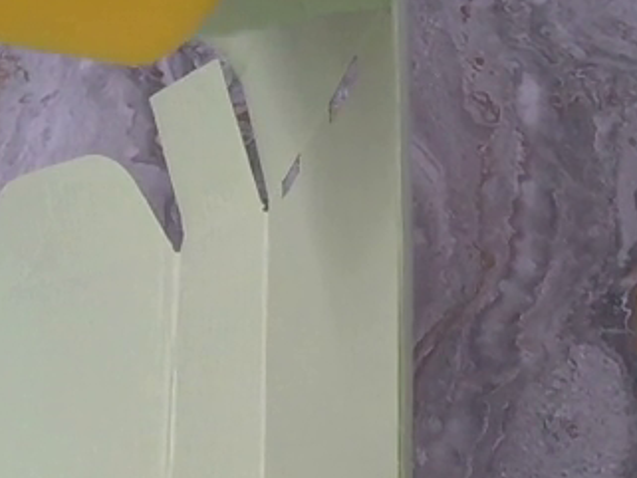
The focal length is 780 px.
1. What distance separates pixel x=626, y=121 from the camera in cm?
39.7
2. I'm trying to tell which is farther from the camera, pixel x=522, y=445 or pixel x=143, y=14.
pixel x=522, y=445
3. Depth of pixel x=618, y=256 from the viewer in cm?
35.9
